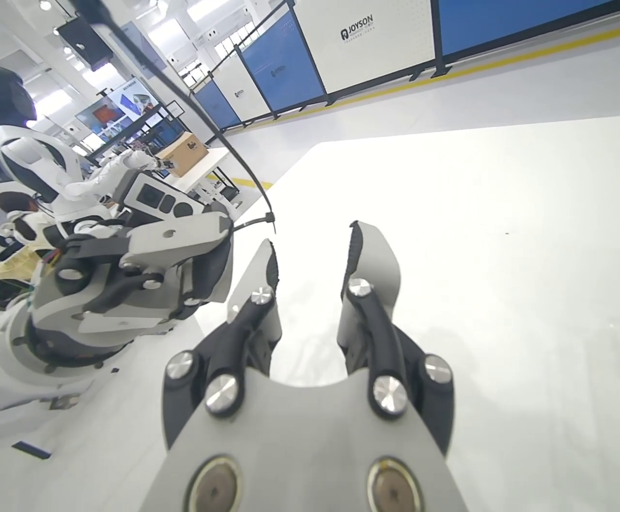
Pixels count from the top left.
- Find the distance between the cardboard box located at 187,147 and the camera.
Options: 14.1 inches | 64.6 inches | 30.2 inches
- 64.6 inches
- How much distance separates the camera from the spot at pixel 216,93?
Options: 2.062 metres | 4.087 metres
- 4.087 metres
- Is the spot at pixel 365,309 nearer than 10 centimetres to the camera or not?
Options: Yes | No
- Yes
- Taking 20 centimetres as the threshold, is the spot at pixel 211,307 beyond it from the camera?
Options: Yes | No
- Yes
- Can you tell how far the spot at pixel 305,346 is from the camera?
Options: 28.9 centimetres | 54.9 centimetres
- 28.9 centimetres
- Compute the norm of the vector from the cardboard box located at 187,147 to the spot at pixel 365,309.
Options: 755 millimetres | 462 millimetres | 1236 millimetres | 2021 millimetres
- 2021 millimetres
